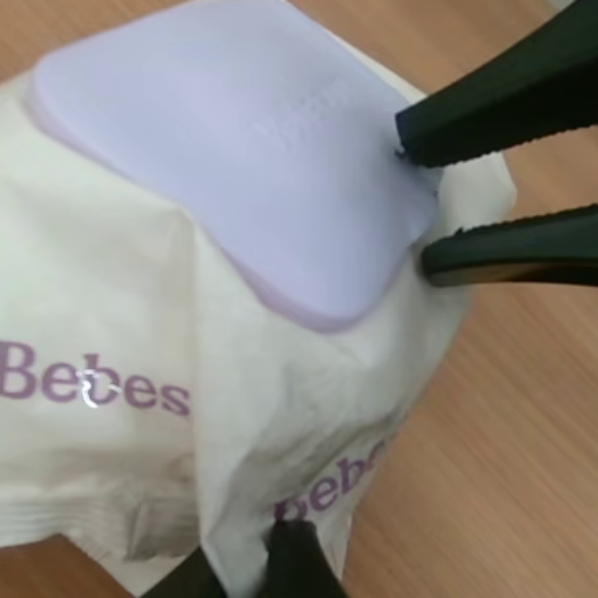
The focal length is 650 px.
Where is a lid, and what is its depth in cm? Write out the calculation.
Location: (232, 138)
Opposite edges: (118, 28), (406, 252)
Size in pixels = √((406 − 118)² + (252 − 28)²) = 365 px
Actual size ≈ 7.8 cm
Distance = focal length × actual size / size in pixels = 650 × 7.8 / 365 = 13.9 cm
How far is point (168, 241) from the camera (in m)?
0.117
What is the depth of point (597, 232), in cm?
11.4
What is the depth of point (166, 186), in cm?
11.8
